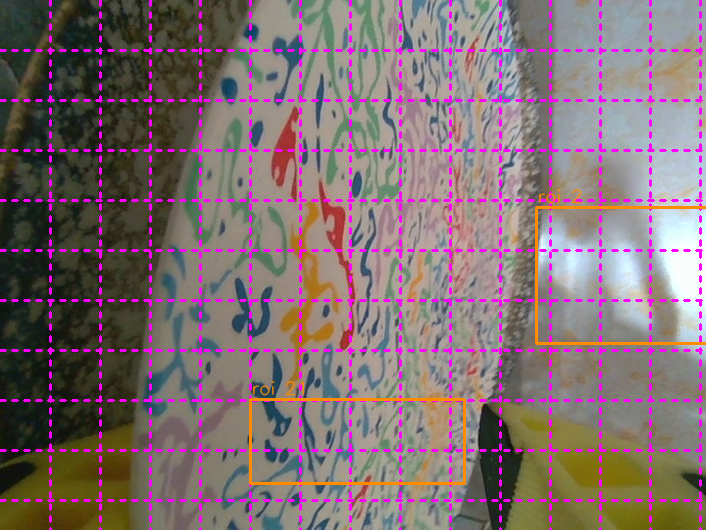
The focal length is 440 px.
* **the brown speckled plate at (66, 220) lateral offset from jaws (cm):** 5.0 to the left
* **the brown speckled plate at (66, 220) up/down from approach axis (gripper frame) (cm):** 4.6 up
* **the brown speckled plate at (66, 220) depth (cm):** 7.5
